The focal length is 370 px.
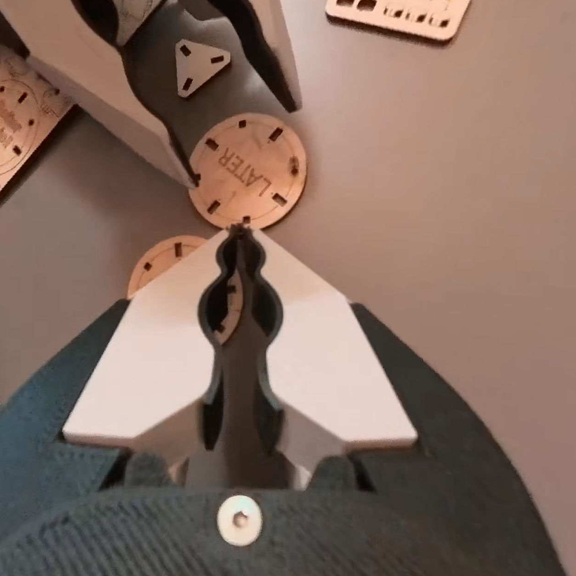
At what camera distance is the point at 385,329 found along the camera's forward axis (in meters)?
0.09

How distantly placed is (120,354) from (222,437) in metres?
0.09

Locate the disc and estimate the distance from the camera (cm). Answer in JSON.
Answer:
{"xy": [247, 175], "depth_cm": 15.6}

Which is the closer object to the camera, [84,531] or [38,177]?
[84,531]

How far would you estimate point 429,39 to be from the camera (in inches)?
5.99

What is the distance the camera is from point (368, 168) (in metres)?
0.15

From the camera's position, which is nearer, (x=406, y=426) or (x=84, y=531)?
(x=84, y=531)

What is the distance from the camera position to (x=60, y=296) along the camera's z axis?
0.17 metres

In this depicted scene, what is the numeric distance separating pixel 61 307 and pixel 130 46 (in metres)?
0.13

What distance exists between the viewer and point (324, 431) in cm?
6.8

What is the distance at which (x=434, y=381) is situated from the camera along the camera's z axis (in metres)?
0.08

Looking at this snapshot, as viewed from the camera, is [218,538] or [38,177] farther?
[38,177]

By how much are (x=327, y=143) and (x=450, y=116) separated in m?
0.05

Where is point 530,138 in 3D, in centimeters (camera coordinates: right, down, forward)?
(8.7, -5.6, 14.6)

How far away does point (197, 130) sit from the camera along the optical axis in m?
0.16

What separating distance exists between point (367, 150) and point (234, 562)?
0.471ft

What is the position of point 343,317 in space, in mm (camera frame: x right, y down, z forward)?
(13, 7, 93)

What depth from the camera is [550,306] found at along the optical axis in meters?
0.14
